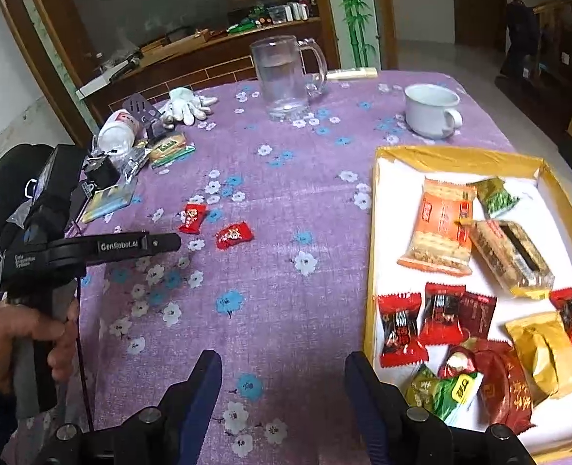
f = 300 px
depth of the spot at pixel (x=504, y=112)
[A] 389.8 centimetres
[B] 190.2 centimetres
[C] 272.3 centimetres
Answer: [B] 190.2 centimetres
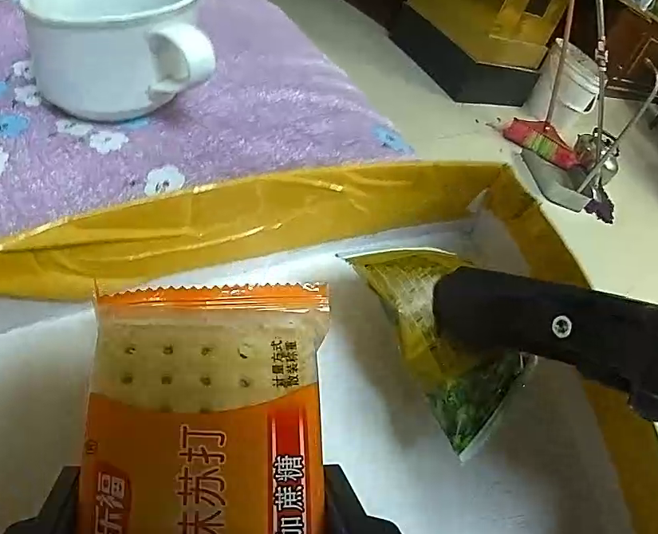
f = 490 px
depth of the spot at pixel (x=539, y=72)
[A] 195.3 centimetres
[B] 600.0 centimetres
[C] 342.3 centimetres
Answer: [A] 195.3 centimetres
